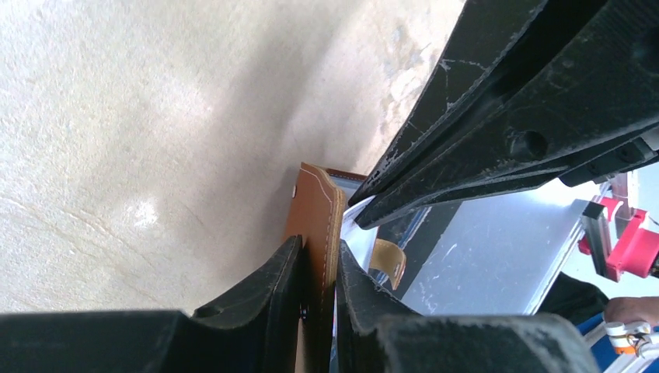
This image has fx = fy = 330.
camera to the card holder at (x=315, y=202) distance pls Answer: Around 13.4 centimetres.
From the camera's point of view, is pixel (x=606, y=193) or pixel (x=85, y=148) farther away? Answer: Pixel (x=606, y=193) is the farther one.
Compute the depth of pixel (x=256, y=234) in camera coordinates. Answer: That's 21.0 centimetres.
